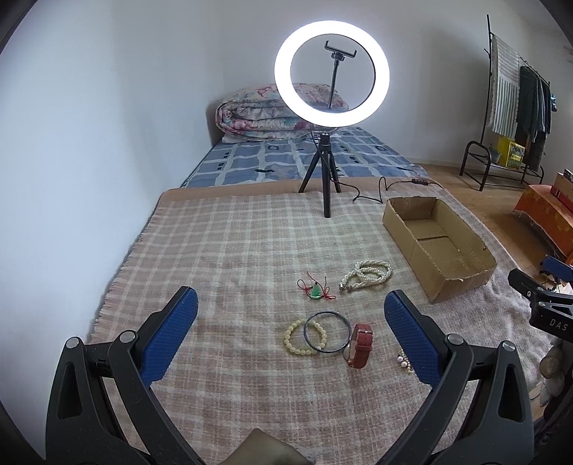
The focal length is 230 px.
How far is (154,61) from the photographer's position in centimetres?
46.2

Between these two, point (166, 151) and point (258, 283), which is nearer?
point (258, 283)

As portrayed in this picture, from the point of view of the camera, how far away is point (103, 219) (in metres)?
0.362

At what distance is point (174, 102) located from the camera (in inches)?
25.99

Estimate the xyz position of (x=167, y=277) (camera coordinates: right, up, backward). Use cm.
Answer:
(-22.7, -8.8, -38.4)

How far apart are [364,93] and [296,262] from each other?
1661 mm

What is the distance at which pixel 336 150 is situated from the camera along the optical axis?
1.036 meters

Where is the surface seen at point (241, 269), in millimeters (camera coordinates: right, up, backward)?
(-83, -68, -409)

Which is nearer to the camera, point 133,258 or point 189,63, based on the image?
point 133,258

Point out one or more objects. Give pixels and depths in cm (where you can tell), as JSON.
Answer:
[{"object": "plaid blanket", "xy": [233, 251], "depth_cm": 45.0}, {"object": "yellow bead bracelet", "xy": [297, 337]}, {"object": "coiled pearl necklace", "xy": [367, 276]}, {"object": "empty cardboard box", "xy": [440, 247], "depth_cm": 42.2}, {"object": "dark bangle", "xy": [327, 332]}, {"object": "tripod", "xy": [325, 143], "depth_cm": 51.0}]

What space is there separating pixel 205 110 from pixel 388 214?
1.062m

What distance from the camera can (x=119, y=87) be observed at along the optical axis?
34.4 cm

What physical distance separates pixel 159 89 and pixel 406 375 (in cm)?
93.3

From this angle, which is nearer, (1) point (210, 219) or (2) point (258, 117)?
(1) point (210, 219)

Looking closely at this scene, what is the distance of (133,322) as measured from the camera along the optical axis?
0.301m

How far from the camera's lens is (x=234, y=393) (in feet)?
0.762

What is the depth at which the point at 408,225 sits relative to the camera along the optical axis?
49.4cm

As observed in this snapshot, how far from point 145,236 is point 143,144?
10.36 inches
